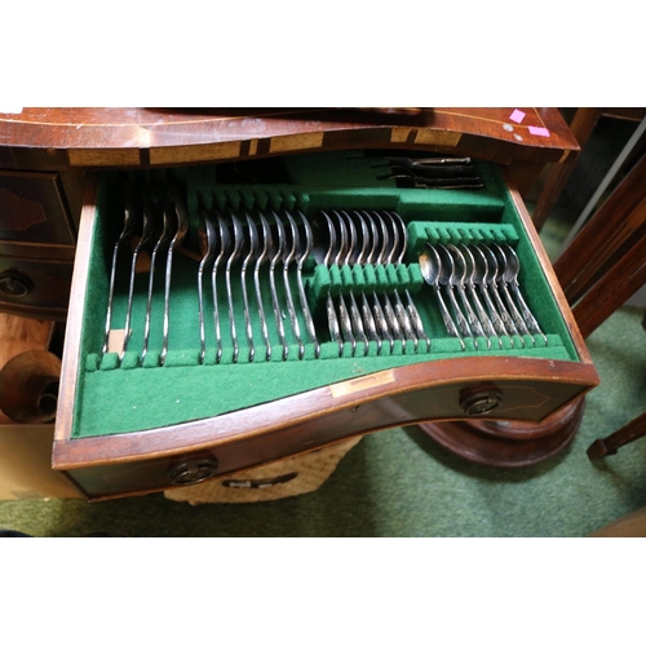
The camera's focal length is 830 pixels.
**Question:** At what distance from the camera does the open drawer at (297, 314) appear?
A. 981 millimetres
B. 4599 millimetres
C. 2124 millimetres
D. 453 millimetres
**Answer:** A

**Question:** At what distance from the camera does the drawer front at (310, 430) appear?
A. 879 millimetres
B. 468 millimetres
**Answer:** A

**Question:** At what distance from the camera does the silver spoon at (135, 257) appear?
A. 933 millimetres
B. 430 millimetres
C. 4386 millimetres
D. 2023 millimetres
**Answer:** A

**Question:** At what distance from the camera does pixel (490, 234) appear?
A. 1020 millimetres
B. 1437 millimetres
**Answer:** A

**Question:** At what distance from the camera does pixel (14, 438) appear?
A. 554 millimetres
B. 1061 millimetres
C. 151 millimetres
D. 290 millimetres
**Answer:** B

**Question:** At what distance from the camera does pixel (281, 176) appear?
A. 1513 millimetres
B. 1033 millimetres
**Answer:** B

